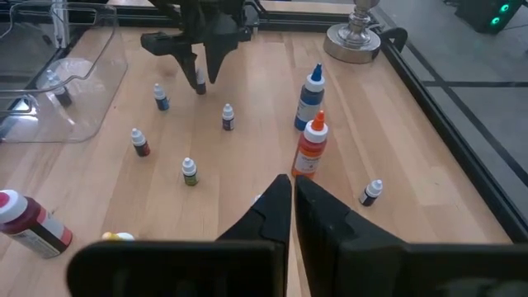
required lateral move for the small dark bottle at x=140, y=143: left
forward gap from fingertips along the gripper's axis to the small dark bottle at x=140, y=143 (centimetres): 26
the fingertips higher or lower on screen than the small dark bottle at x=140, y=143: lower
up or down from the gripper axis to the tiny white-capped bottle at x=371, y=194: down
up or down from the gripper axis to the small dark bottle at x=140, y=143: down
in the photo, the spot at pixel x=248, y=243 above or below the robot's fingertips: below
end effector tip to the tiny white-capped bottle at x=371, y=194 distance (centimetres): 28
